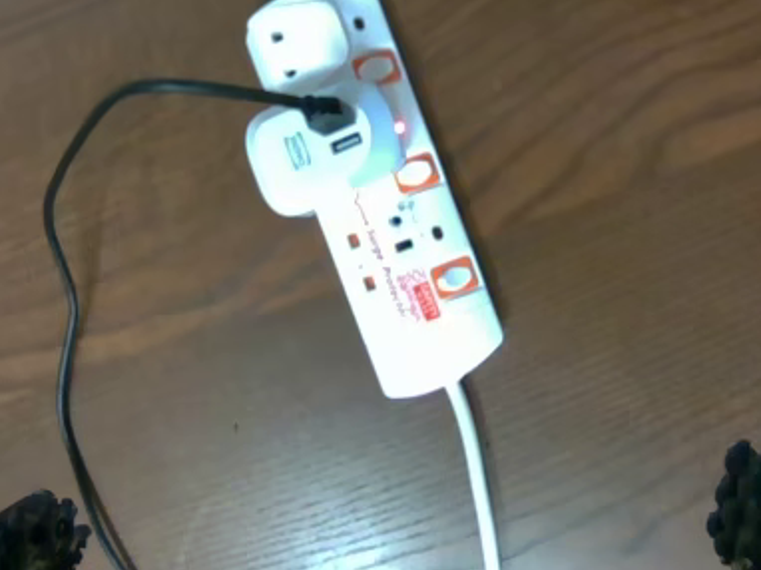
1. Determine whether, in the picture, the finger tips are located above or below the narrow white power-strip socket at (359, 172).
below
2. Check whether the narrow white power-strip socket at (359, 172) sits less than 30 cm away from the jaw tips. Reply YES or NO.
YES
